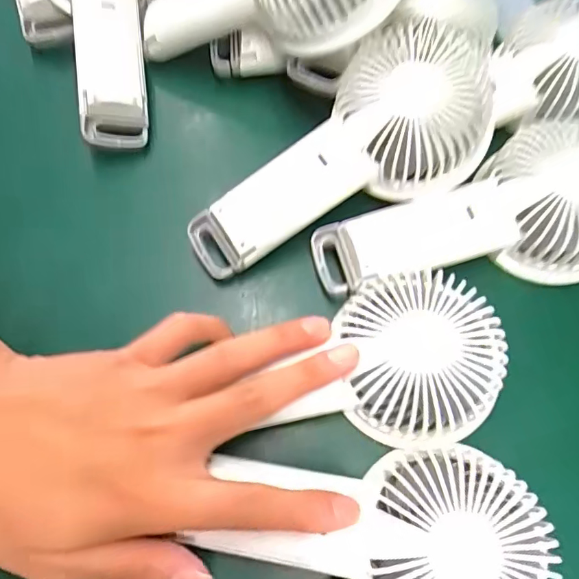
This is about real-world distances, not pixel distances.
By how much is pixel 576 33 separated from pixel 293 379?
263 mm

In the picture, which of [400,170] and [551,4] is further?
[551,4]

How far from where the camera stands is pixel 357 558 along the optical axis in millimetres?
208

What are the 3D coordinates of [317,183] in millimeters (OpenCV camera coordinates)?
(15, -57, 266)

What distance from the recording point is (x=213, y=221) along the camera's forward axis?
0.28 m

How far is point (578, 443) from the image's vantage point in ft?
0.83

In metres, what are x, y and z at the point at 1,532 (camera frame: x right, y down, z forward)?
(-0.108, 0.091, 0.184)

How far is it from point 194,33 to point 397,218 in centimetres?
17.3

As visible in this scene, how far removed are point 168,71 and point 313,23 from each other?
0.396 feet

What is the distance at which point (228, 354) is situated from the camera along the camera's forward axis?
0.752ft

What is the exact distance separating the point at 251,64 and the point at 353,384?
215 mm

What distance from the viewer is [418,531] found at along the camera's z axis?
8.05 inches

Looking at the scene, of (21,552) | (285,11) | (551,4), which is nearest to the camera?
(21,552)

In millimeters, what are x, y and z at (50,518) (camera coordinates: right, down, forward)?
(-90, 86, 186)

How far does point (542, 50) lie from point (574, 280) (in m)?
0.14

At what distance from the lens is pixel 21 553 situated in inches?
7.32

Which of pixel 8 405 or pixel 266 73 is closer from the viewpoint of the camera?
pixel 8 405

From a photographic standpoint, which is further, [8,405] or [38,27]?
[38,27]

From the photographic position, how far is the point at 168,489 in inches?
7.88

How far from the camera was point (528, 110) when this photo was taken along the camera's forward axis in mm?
296

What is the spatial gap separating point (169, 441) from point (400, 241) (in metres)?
0.16

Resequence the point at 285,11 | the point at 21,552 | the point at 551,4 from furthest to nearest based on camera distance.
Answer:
the point at 551,4
the point at 285,11
the point at 21,552

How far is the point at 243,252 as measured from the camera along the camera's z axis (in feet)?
0.89
